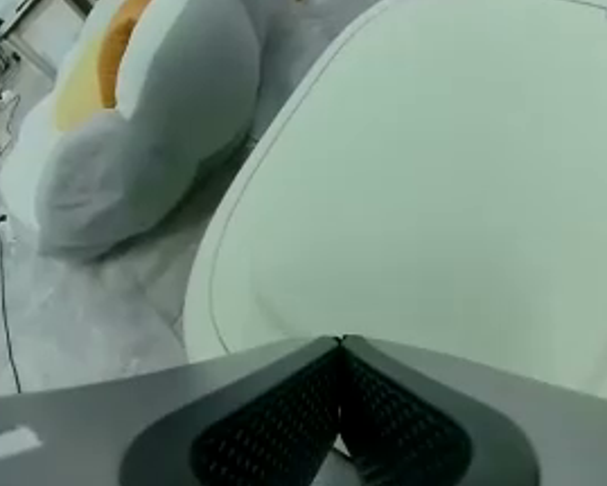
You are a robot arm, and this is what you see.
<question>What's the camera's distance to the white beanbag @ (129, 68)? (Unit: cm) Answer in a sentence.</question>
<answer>The camera sees the white beanbag @ (129, 68) at a depth of 42.7 centimetres.</answer>
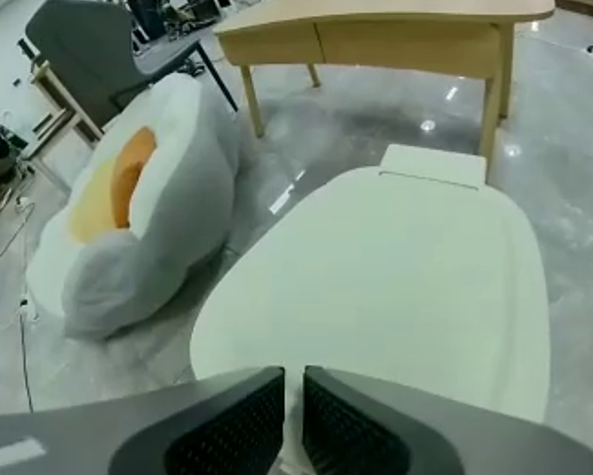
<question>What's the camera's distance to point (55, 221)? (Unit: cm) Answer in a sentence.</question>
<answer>The camera sees point (55, 221) at a depth of 85.4 centimetres.</answer>
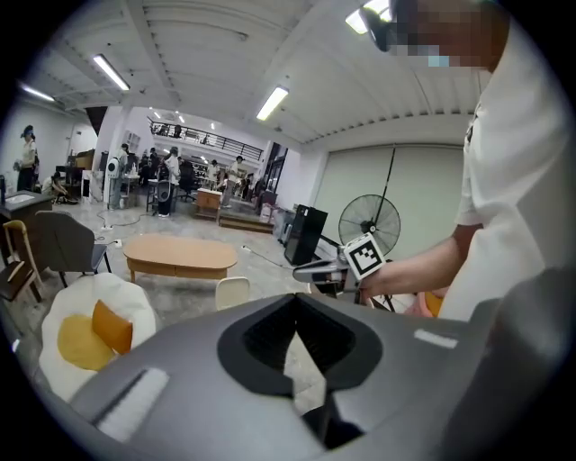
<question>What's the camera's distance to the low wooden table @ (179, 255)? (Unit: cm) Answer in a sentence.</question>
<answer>The camera sees the low wooden table @ (179, 255) at a depth of 89.4 centimetres.</answer>
